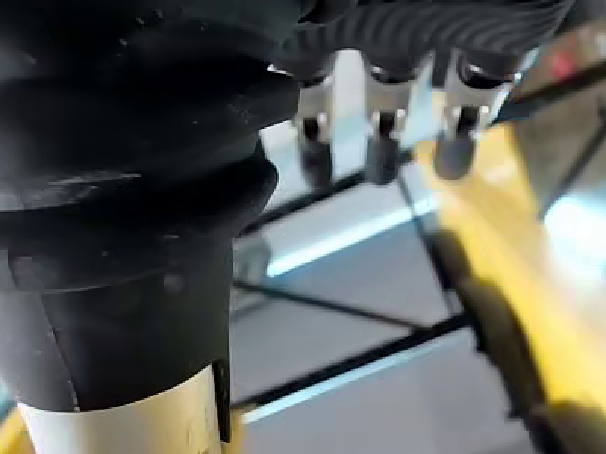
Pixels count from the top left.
point (141, 185) depth (from camera): 5.5 centimeters
point (155, 67) observed depth: 5.0 centimeters
closest between point (455, 126) and point (540, 29): point (540, 29)
point (159, 379) depth value: 6.2 centimeters
point (159, 379) ↔ point (155, 67) distance: 4.0 centimeters
point (252, 124) distance from lens: 6.0 centimeters
depth reading for point (178, 448): 6.7 centimeters
